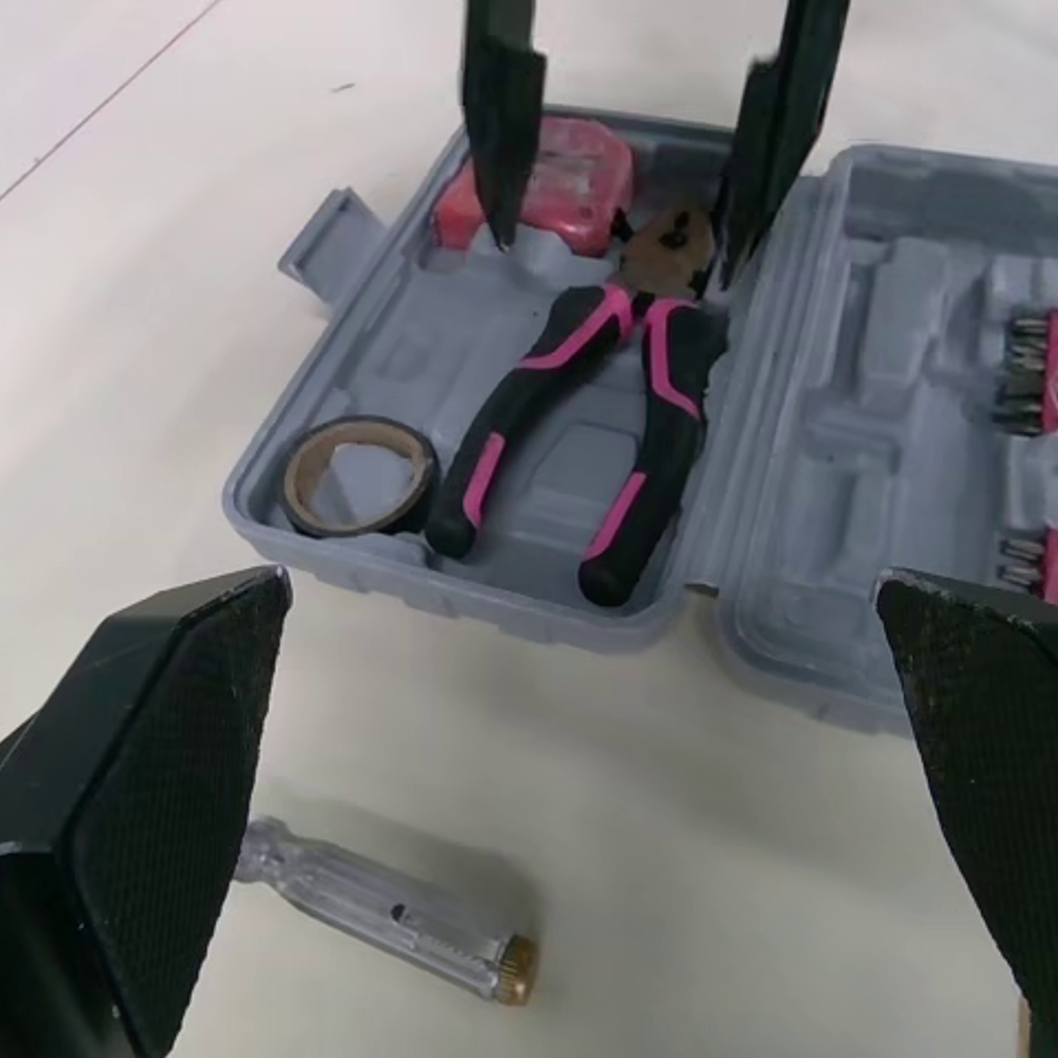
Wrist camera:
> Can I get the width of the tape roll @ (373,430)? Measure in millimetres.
About 42 mm, judging by the image.
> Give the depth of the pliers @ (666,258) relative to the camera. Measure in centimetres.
The camera is 27.1 cm from the pliers @ (666,258).
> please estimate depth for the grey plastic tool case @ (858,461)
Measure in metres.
About 0.230 m.
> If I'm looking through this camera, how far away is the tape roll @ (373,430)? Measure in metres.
That's 0.246 m.
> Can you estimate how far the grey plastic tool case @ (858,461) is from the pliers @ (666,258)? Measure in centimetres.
It comes to 8.9 cm.
